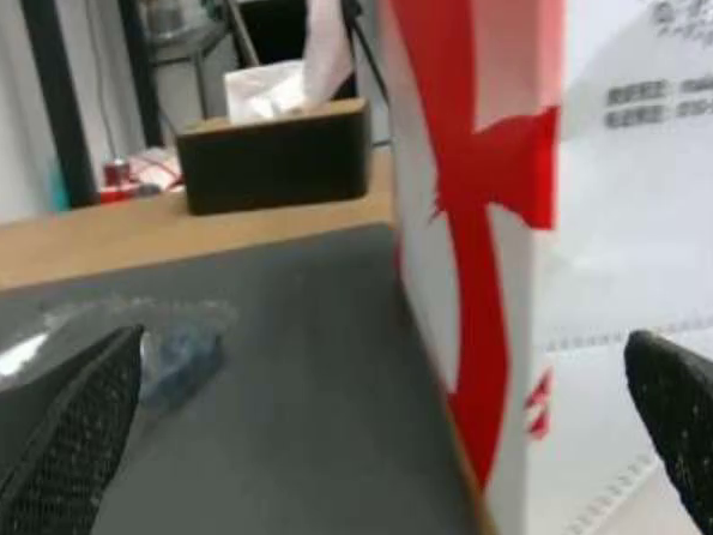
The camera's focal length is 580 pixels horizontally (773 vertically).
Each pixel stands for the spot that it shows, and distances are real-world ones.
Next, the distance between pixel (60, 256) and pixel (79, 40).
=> 20.6 inches.
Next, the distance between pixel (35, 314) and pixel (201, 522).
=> 13.3 inches.
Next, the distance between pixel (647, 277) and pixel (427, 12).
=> 4.7 inches.
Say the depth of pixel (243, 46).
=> 100.3 inches.
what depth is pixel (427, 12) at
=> 9.8 inches.
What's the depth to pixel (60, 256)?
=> 26.2 inches.
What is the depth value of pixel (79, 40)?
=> 41.7 inches.
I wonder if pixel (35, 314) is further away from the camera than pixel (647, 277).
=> Yes.
